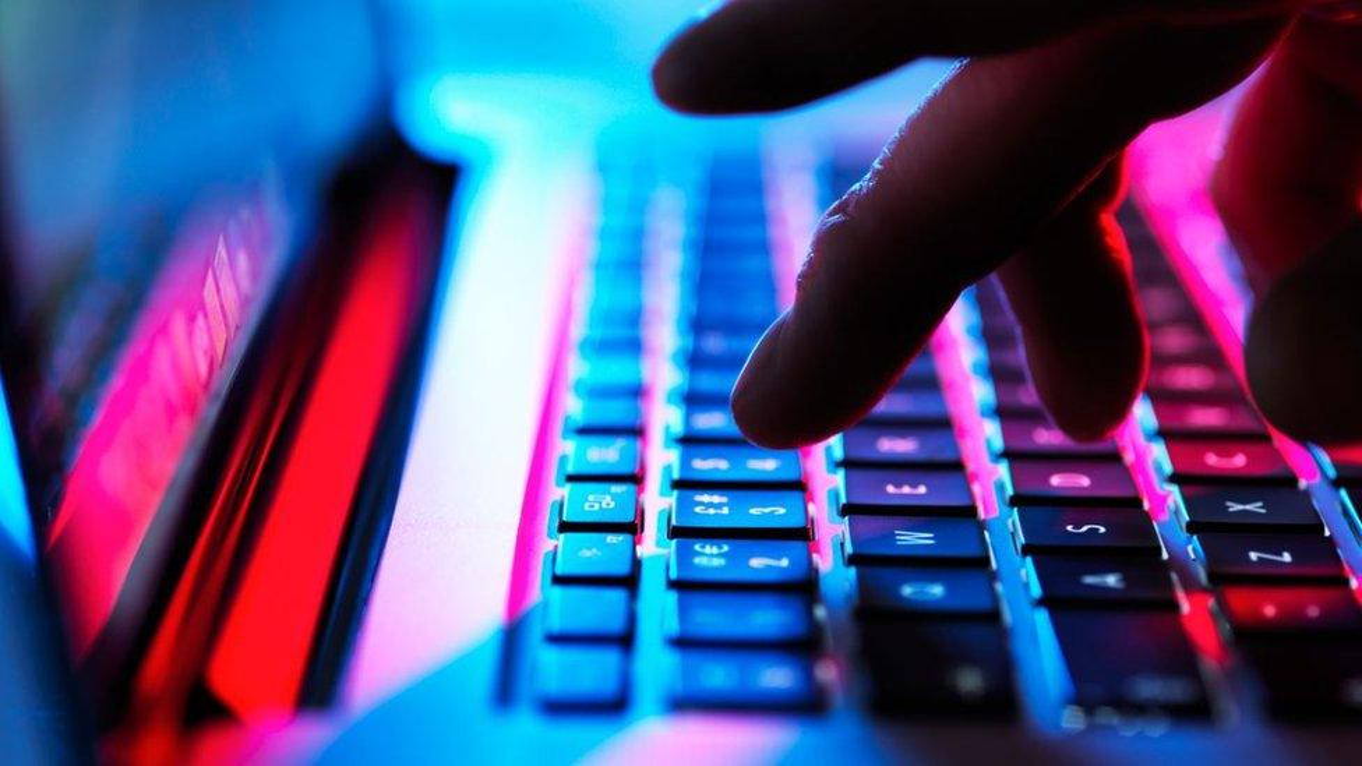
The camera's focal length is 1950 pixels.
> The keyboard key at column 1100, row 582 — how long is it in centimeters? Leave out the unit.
1.5
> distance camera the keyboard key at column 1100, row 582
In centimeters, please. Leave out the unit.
19.9
